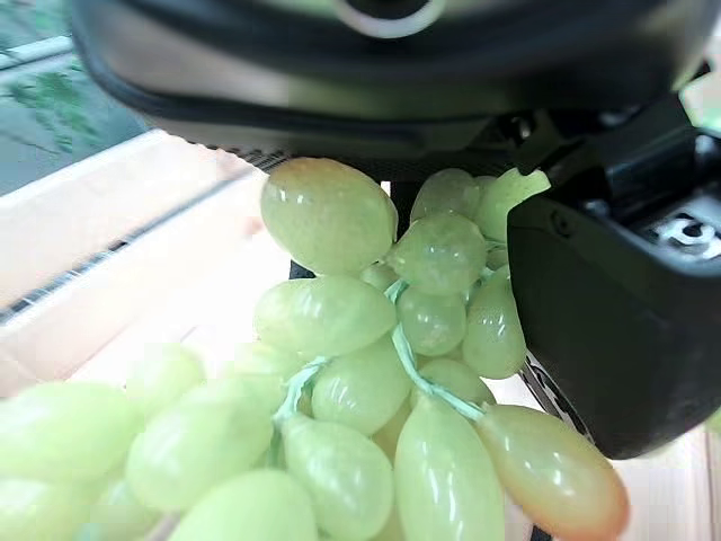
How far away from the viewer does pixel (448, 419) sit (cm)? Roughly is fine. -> 7cm
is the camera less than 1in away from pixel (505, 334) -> no
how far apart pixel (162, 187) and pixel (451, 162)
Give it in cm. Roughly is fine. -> 30cm
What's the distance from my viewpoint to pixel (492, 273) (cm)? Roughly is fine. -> 9cm
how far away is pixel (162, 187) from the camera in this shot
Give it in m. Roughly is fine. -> 0.30m
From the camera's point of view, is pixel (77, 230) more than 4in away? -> yes
